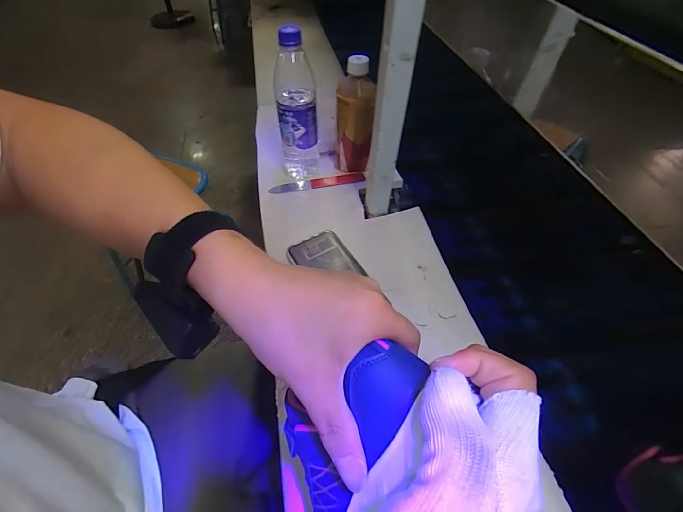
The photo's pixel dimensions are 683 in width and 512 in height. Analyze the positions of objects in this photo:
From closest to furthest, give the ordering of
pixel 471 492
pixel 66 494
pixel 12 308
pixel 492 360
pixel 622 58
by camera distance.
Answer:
pixel 471 492, pixel 492 360, pixel 66 494, pixel 622 58, pixel 12 308

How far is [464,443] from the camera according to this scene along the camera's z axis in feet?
0.464

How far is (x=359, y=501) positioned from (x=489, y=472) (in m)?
0.096

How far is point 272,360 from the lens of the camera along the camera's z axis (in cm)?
20.4

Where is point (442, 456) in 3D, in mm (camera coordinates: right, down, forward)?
(42, 83, 143)

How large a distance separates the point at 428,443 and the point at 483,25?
1.709 feet

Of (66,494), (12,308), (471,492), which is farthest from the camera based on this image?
(12,308)

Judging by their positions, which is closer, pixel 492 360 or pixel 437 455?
pixel 437 455

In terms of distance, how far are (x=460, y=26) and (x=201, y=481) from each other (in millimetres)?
698

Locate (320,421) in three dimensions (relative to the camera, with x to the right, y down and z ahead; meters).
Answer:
(-0.013, 0.095, 0.194)

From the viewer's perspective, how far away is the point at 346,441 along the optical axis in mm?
190

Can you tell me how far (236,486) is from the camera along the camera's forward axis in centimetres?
45.0

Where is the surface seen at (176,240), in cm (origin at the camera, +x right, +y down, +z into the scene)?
(-11.1, -1.0, 21.7)

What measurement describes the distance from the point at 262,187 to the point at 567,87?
1.661 feet

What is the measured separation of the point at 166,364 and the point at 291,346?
0.418 metres

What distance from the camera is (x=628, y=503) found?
0.336 m

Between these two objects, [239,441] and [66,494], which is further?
[239,441]

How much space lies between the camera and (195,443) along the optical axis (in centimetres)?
46.8

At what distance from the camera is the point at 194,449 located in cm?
45.8

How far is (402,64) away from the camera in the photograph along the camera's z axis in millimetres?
358

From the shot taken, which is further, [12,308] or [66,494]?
[12,308]

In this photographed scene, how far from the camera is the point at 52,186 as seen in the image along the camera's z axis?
0.771ft

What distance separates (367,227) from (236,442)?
382 mm
